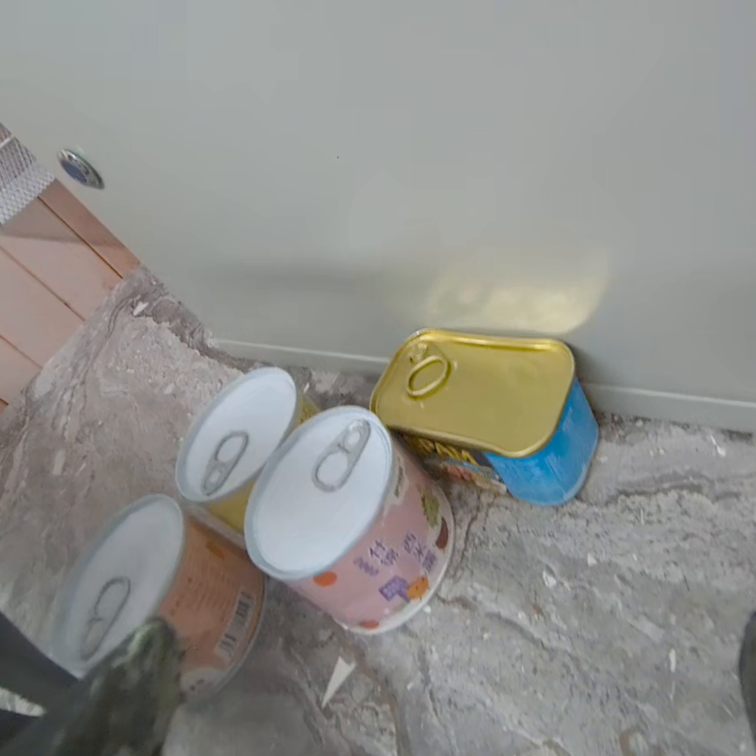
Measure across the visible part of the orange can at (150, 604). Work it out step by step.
True span ≈ 9.2 cm
Endpoints: (82, 557), (238, 665)
Span in pixels = √((238 - 82)² + (665 - 557)²) = 190 px
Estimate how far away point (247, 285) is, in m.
0.362
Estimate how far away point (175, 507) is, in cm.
28.4
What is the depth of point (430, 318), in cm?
29.4
